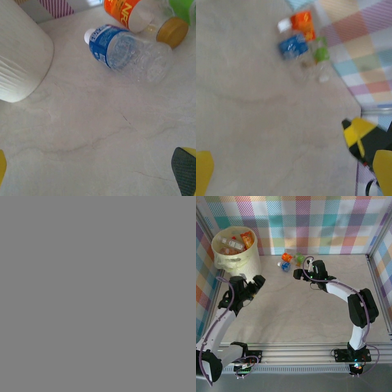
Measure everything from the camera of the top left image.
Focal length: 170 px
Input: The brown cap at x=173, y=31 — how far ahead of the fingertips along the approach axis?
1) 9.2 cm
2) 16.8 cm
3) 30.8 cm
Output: 2
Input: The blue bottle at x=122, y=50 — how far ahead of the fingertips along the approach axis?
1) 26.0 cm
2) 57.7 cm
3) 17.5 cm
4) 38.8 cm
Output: 3
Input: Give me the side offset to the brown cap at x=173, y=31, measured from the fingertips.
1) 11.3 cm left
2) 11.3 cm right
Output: 2
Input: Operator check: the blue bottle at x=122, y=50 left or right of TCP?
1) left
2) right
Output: 2
